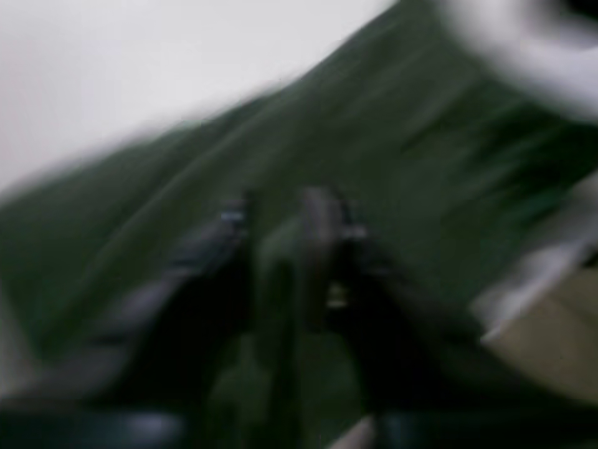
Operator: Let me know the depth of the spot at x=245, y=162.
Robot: 19.3cm
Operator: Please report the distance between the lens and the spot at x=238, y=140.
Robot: 19.6cm
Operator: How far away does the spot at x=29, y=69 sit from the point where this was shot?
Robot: 18.2cm
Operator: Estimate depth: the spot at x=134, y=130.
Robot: 18.9cm
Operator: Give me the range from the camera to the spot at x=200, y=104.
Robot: 19.9cm
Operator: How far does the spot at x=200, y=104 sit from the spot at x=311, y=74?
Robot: 7.3cm
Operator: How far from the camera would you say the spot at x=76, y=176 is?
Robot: 17.9cm
